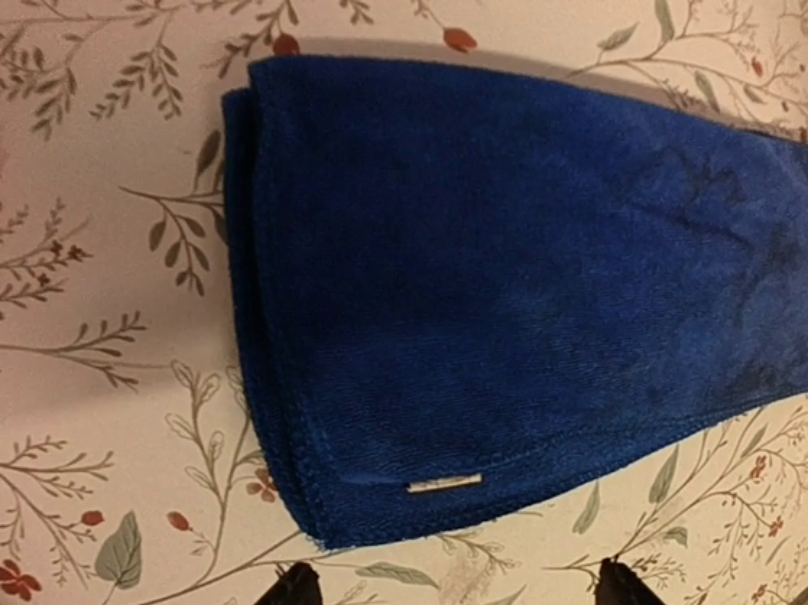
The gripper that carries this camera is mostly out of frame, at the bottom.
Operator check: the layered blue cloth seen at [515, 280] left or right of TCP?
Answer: right
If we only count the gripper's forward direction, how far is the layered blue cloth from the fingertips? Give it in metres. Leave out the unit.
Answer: 0.085
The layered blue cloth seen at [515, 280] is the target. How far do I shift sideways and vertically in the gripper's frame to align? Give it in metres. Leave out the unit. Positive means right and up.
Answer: 0.017, 0.037
